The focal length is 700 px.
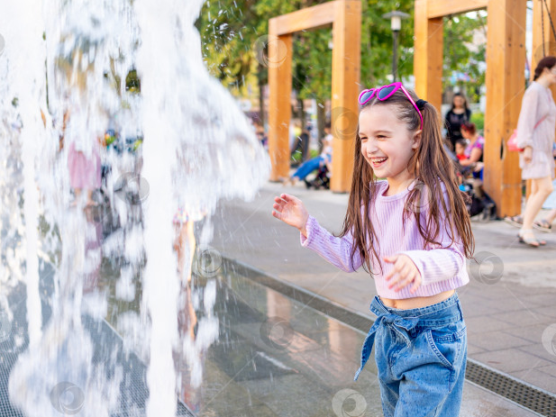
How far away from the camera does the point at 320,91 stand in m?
23.4

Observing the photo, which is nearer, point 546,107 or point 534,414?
point 534,414

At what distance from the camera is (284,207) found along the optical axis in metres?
2.49

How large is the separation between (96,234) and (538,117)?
18.5ft

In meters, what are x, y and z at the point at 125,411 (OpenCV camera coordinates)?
(-0.75, 1.00, 3.45)

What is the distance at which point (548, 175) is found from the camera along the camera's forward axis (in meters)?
7.97

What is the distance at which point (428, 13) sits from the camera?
11679mm

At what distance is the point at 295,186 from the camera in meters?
16.8

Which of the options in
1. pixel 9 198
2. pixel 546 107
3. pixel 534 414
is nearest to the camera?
pixel 534 414

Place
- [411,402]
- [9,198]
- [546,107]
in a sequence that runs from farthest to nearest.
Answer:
[9,198]
[546,107]
[411,402]

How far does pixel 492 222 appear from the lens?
10.1 m

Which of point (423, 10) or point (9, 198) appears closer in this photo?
point (423, 10)

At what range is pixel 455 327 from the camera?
2243mm

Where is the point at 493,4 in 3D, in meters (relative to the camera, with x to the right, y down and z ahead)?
(3.06, -2.91, 10.10)

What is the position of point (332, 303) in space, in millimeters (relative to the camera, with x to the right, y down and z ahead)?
(433, 767, 5672)

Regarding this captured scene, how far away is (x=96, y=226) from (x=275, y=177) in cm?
858

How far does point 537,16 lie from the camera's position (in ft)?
35.3

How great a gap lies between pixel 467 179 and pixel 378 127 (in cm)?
850

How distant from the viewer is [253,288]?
6234mm

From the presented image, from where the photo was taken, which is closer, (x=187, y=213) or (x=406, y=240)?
(x=406, y=240)

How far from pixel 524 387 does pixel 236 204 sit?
34.3 feet

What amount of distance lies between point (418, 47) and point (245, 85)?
15722 millimetres

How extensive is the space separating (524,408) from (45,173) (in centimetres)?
922
